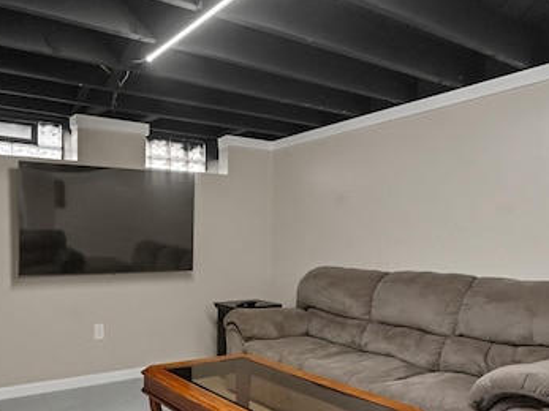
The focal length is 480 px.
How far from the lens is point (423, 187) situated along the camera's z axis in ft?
12.4

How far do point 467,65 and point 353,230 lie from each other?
145 cm

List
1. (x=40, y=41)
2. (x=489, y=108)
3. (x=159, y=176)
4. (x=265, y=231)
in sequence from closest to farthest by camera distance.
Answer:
(x=40, y=41) → (x=489, y=108) → (x=159, y=176) → (x=265, y=231)

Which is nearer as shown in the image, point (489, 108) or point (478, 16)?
point (478, 16)

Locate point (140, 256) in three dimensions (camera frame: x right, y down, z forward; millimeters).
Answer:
(-1158, 441, 4010)

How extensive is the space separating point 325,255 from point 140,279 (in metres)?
1.66

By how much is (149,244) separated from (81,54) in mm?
1845

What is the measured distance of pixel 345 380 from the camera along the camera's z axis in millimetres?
2842

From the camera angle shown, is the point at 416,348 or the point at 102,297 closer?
the point at 416,348

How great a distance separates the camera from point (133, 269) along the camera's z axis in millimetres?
3966

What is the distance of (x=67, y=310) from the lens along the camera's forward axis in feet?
12.0

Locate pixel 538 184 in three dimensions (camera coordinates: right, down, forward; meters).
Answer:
(1.53, -0.11, 3.21)

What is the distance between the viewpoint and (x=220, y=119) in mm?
4129

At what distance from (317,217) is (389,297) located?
1.24m

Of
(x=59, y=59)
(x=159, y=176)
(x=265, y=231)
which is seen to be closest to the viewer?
(x=59, y=59)

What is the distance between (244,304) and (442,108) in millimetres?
2233

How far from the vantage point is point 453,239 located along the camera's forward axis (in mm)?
3585

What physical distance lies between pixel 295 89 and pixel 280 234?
1761 mm

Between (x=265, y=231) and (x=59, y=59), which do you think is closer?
(x=59, y=59)

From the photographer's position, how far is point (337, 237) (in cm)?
434

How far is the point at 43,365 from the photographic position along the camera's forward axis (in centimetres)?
349

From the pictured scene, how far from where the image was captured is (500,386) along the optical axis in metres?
2.22

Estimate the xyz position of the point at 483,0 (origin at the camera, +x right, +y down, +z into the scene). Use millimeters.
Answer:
(1047, -1047, 2825)
